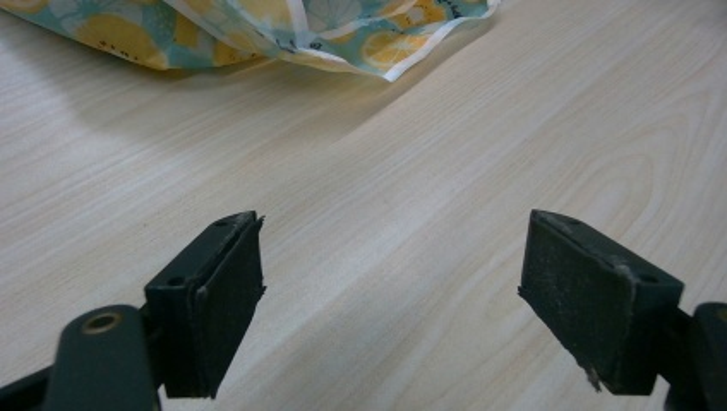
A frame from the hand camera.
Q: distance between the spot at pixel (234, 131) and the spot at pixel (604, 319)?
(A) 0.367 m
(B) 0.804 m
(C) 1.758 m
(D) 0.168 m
D
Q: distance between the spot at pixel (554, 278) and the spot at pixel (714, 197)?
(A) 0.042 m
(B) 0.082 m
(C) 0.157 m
C
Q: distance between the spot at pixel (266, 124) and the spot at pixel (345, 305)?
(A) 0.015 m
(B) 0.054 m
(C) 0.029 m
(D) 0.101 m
D
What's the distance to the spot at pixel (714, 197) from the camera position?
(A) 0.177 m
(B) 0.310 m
A
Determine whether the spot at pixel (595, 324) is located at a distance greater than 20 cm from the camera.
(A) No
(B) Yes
A
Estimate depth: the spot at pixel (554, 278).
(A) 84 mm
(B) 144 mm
A
